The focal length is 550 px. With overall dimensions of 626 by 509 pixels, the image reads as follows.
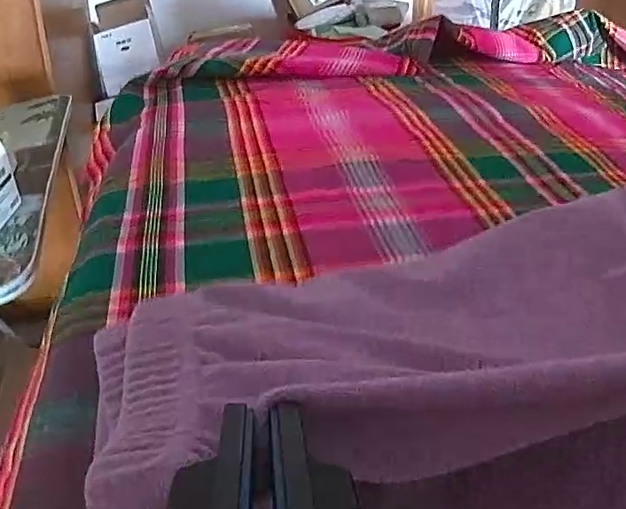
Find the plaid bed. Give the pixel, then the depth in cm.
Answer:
(402, 151), 40.6 cm

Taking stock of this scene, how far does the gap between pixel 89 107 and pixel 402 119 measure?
106.2 cm

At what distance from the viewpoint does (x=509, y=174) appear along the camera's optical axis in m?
0.385

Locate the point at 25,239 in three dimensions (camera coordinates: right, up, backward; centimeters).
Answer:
(-30.8, 1.8, -52.7)

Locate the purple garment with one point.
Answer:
[490, 328]

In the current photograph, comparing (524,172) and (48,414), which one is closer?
(48,414)

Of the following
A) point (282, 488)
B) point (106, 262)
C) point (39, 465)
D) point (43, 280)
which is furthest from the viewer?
point (43, 280)

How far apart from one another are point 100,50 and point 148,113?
1017mm

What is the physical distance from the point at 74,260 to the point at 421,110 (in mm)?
326

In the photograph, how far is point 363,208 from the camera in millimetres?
340

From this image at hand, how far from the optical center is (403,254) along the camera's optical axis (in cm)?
30.2

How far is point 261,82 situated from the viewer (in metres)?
0.535

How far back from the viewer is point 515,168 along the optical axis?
0.392 m

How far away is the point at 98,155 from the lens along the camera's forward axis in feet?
1.483

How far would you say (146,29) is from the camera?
1.287 meters

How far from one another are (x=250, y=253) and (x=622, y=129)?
40.8 cm

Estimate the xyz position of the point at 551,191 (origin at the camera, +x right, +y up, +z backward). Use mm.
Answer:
(173, 46, -367)

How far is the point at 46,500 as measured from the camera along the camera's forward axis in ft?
0.561

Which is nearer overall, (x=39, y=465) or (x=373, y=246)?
(x=39, y=465)
